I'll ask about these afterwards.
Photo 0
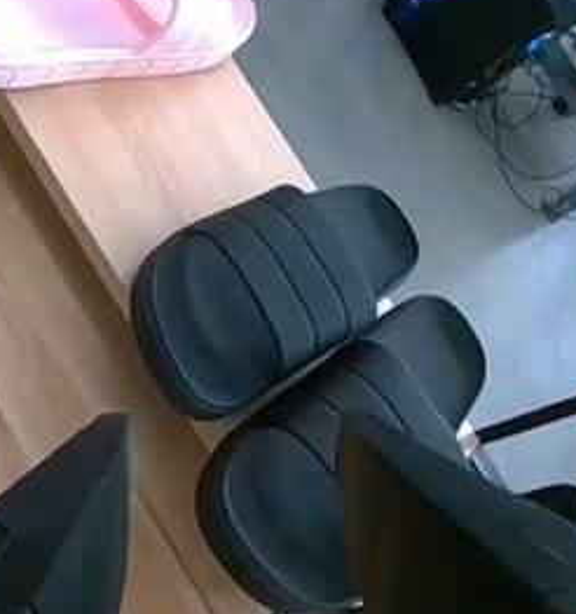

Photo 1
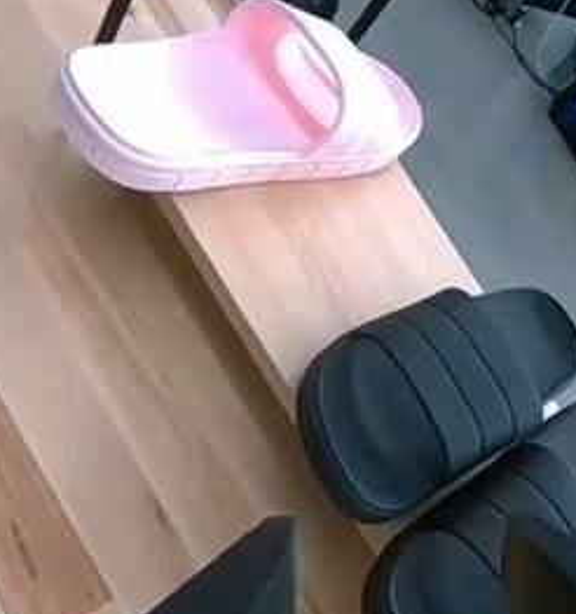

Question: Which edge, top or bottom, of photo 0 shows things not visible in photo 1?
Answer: Bottom.

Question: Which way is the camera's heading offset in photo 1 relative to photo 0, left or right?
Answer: Left.

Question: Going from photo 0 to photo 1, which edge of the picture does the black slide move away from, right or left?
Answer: Left.

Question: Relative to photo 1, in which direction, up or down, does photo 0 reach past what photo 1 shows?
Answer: Down.

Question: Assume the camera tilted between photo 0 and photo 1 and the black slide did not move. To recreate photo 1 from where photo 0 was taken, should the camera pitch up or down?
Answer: Up.

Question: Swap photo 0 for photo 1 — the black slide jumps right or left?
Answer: Right.

